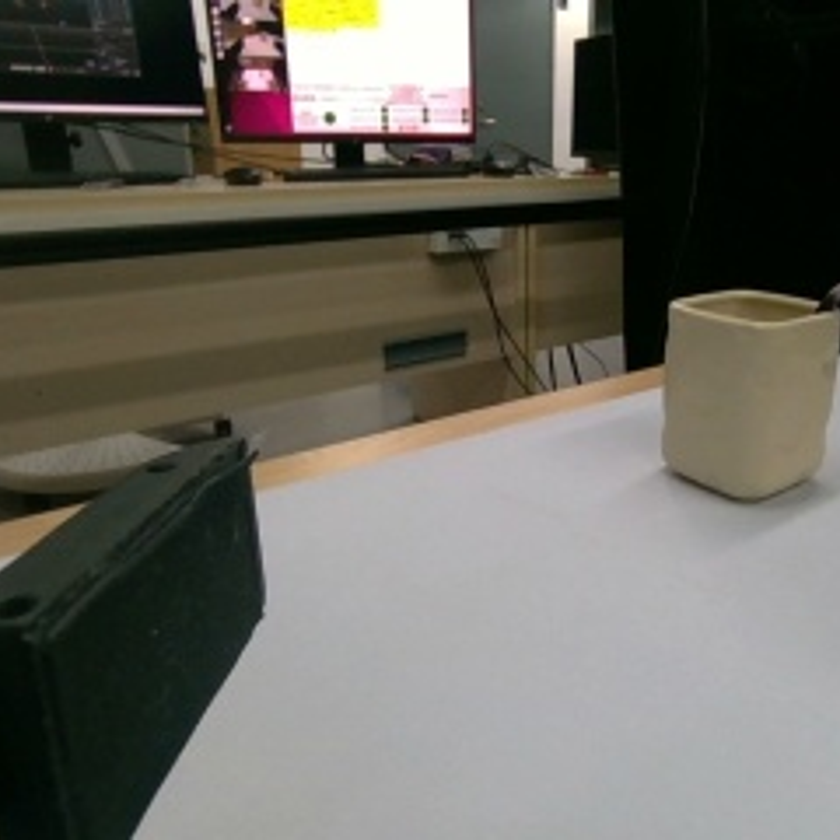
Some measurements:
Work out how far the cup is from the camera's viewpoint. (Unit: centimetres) about 40.8cm
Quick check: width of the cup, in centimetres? about 9.5cm
